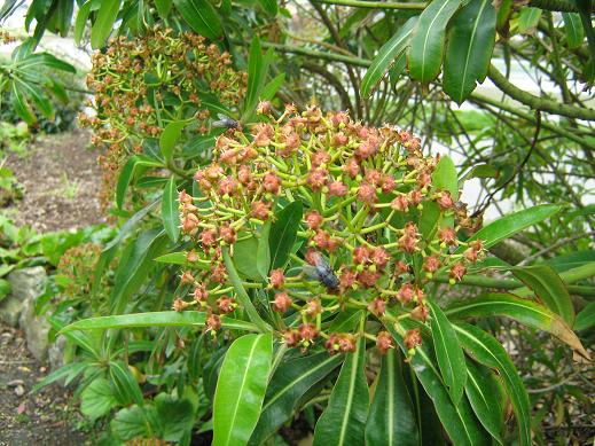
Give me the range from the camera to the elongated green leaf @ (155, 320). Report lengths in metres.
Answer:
0.279 metres
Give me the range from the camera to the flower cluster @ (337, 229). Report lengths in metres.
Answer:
0.305 metres
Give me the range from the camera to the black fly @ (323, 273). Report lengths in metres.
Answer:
0.276 metres
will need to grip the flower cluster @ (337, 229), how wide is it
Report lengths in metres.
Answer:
0.087 metres
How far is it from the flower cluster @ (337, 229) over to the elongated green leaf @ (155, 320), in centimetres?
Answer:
6.1 centimetres
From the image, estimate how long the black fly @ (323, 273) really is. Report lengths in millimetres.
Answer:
11 millimetres
